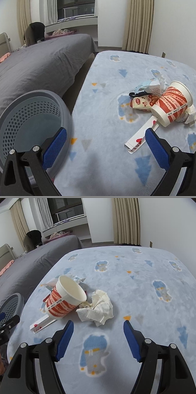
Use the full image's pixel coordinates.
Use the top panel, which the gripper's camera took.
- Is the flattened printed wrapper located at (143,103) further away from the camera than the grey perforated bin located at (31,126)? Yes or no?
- no
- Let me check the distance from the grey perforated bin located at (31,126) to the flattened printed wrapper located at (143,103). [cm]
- 38.4cm
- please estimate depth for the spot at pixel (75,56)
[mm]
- 758mm
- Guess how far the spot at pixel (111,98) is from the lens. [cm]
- 24.5cm
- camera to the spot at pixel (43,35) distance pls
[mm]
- 1473mm
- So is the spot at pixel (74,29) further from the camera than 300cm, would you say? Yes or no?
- no
